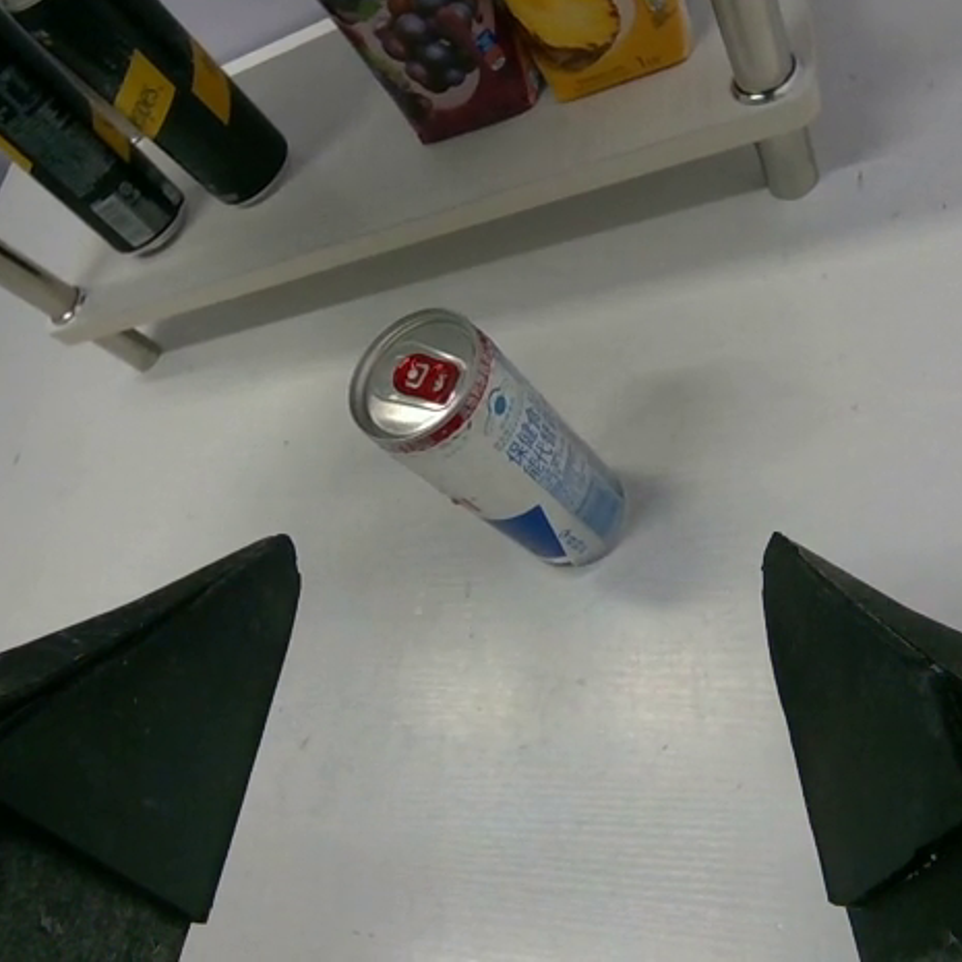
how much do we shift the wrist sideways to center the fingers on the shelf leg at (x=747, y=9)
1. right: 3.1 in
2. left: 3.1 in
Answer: 1. right: 3.1 in
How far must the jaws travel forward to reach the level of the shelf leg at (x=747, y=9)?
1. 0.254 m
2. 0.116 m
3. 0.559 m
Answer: 1. 0.254 m
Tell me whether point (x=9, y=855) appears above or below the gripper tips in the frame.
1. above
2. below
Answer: 2. below
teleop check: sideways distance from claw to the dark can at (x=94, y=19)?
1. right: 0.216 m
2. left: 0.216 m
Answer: 2. left: 0.216 m
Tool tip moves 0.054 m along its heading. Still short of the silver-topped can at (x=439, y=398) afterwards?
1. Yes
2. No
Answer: 1. Yes
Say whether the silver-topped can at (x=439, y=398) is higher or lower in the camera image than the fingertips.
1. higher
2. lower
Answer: 1. higher
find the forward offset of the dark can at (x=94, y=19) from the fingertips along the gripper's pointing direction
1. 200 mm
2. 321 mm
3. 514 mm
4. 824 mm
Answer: 2. 321 mm
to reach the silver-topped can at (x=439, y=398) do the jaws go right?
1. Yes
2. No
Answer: 2. No
